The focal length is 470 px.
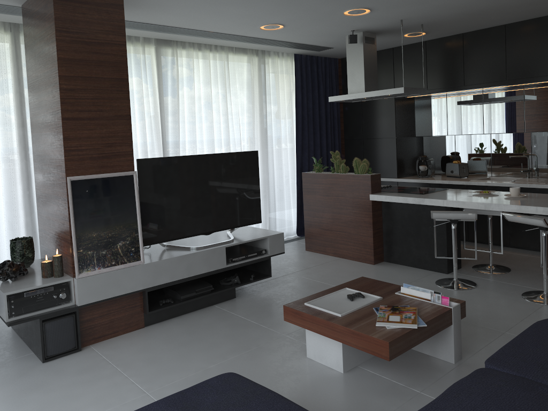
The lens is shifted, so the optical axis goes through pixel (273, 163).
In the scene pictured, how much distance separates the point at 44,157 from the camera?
3.58 m

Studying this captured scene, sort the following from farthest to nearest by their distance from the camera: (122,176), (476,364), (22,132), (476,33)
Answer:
(476,33)
(22,132)
(122,176)
(476,364)

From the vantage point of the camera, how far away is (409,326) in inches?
100

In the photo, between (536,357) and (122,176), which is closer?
(536,357)

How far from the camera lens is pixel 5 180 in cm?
435

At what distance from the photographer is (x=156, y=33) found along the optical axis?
4.94 meters

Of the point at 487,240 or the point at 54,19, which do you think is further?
the point at 487,240

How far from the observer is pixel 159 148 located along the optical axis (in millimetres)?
5338

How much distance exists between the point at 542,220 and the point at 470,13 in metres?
2.26

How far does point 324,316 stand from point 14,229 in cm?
313

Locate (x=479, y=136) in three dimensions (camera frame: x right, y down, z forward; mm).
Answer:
(2739, -355, 6309)

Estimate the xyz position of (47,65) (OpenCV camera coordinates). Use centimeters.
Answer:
(-161, -70, 337)

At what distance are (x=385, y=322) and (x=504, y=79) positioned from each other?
12.7ft

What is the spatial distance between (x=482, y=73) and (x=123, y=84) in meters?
4.13

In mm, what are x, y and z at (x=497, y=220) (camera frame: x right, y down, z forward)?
(2615, 672, 5532)

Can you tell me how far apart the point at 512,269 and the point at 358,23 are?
9.55 ft

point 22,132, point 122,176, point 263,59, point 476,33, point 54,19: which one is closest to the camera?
point 54,19

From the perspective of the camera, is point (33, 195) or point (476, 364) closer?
point (476, 364)

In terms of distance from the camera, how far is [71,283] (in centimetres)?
327

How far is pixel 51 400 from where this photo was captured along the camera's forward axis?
8.67 ft

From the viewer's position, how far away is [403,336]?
2.49 metres

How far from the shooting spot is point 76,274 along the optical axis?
127 inches

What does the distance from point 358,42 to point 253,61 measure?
1.47 m
